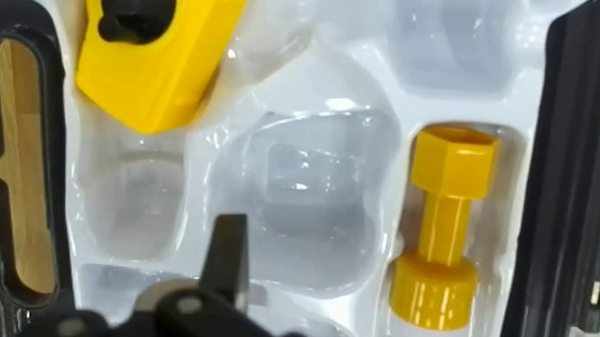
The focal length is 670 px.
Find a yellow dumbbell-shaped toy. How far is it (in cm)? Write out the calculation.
Pixel: (436, 276)
Opposite edges: (427, 328), (458, 127)
Span in the image = sqrt((458 - 427)^2 + (328 - 127)^2) = 203 px
Physical span ≈ 6.8 cm
Distance = focal length * physical span / span in the image = 670 * 6.8 / 203 = 22.4 cm
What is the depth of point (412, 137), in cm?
21.3
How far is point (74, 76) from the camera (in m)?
0.232
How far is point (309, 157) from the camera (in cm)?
25.5
